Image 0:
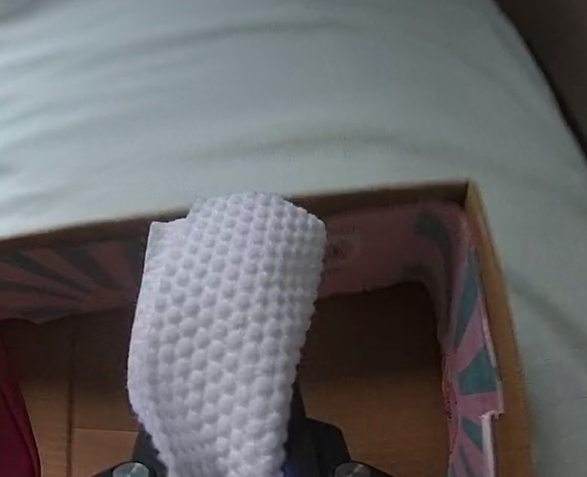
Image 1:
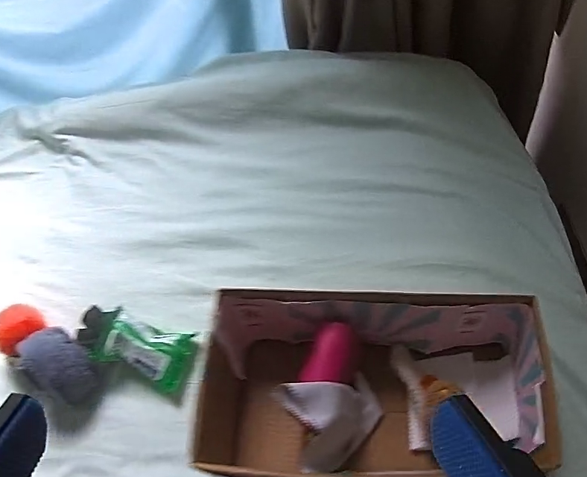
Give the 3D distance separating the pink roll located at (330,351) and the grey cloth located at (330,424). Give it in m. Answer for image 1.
Approximately 0.069 meters.
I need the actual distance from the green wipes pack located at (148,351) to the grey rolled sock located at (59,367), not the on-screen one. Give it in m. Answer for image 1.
It's about 0.100 meters.
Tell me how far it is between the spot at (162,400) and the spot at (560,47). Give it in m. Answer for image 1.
Approximately 0.912 meters.
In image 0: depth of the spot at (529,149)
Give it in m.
Depth: 0.276 meters.
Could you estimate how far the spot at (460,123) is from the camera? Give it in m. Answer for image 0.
About 0.291 meters.
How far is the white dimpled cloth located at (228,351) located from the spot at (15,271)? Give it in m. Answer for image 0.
Estimated: 0.163 meters.
